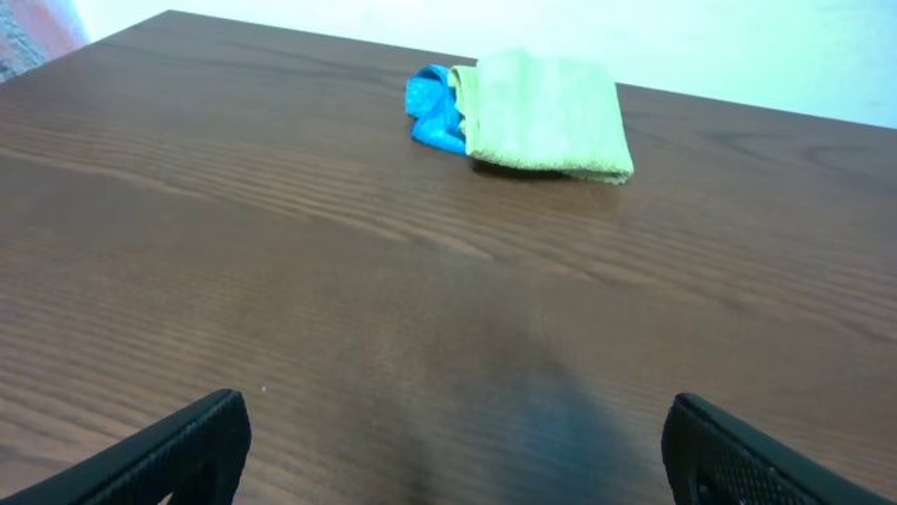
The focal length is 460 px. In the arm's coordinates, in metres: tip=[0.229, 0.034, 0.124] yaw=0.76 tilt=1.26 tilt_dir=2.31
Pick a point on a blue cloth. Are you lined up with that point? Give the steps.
Blue cloth: pixel (430, 110)
Where the gripper would land if lowered vertically: below the image
Error right in the image ≈ -0.012 m
Error up in the image ≈ 0.353 m
Image right, in the arm's axes = (cos(yaw), sin(yaw)) = (cos(0.76), sin(0.76)) = (0.725, 0.689)
Image up, in the arm's axes = (-sin(yaw), cos(yaw)) = (-0.689, 0.725)
Move = error right × image right + error up × image up = -0.012 × (0.725, 0.689) + 0.353 × (-0.689, 0.725) = (-0.252, 0.248) m
New position = tip + move = (0.229, 0.034) + (-0.252, 0.248) = (-0.023, 0.282) m
Distance to move = √((-0.252)² + 0.248²) = 0.354 m
Lined up (within 0.02 m)? 0.354 ≥ 0.02, so no
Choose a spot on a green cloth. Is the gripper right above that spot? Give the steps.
Green cloth: pixel (537, 104)
Where the gripper would land if lowered vertically: below the image
Error right in the image ≈ 0.078 m
Error up in the image ≈ 0.317 m
Image right, in the arm's axes = (cos(yaw), sin(yaw)) = (cos(0.76), sin(0.76)) = (0.725, 0.689)
Image up, in the arm's axes = (-sin(yaw), cos(yaw)) = (-0.689, 0.725)
Move = error right × image right + error up × image up = 0.078 × (0.725, 0.689) + 0.317 × (-0.689, 0.725) = (-0.162, 0.284) m
New position = tip + move = (0.229, 0.034) + (-0.162, 0.284) = (0.067, 0.318) m
Distance to move = √((-0.162)² + 0.284²) = 0.327 m
Lined up (within 0.02 m)? 0.327 ≥ 0.02, so no
